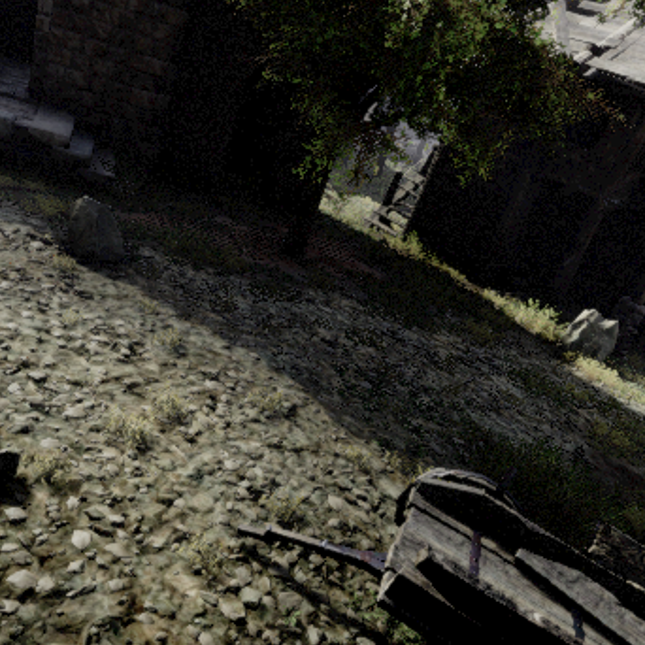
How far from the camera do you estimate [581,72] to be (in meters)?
16.5

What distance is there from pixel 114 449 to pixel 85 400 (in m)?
0.83

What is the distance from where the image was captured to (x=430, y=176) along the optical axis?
64.5 ft

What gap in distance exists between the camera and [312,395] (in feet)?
27.4

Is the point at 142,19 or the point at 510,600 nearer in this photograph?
the point at 510,600

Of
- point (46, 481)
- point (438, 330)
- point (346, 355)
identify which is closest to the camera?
point (46, 481)

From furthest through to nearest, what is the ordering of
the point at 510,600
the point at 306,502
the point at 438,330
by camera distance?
the point at 438,330, the point at 306,502, the point at 510,600

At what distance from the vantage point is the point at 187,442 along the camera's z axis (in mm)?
6211

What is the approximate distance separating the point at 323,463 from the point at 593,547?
9.38 ft

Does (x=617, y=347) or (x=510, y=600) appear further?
(x=617, y=347)

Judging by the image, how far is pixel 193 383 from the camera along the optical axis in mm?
7365

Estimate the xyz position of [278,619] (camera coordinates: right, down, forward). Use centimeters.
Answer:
(-35, 230, 460)

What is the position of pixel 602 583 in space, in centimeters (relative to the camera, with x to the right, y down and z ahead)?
(234, 221, 514)

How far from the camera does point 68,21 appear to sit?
1423 cm

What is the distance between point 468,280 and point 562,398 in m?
7.42

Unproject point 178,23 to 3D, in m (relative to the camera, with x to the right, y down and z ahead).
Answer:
(-3.58, -7.33, 14.88)

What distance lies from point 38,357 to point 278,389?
3025mm

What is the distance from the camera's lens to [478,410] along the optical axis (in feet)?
33.6

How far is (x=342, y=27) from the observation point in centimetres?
932

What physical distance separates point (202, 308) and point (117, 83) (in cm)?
863

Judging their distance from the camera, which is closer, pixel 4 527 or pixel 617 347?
pixel 4 527

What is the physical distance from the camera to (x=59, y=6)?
14037 millimetres

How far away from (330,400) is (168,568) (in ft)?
13.5
